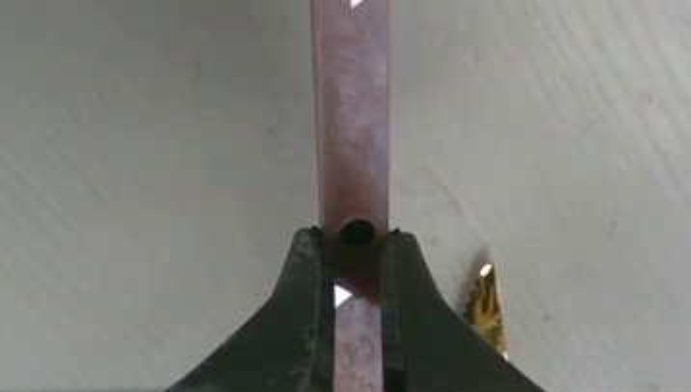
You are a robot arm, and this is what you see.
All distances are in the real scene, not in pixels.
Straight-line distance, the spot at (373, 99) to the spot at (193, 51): six centimetres.
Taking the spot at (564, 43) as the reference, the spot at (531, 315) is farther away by three centimetres.
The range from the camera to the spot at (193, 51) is seventeen centimetres.
